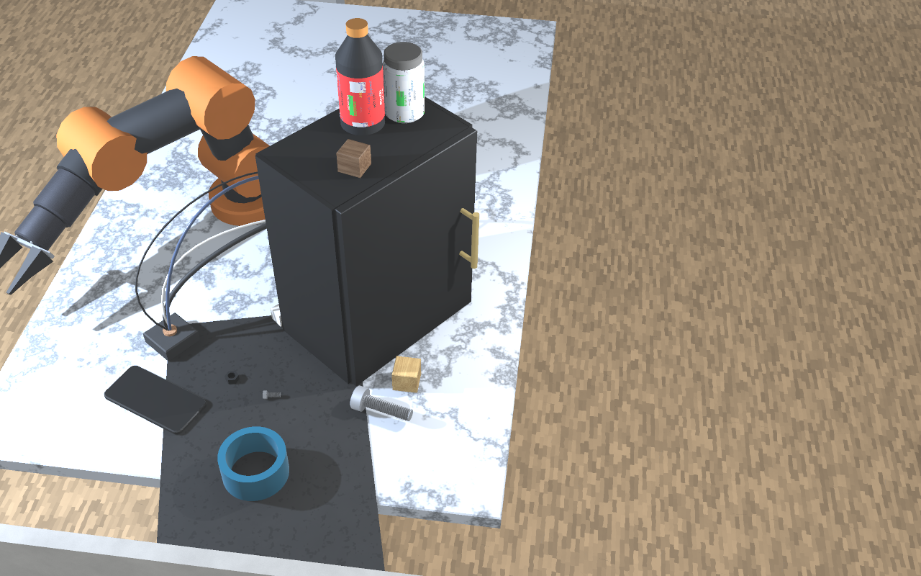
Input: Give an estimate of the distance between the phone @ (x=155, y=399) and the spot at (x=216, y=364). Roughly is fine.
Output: 0.1 metres
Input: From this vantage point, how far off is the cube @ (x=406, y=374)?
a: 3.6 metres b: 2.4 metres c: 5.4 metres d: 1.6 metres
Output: d
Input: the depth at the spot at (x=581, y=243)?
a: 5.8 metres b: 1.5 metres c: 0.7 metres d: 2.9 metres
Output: d
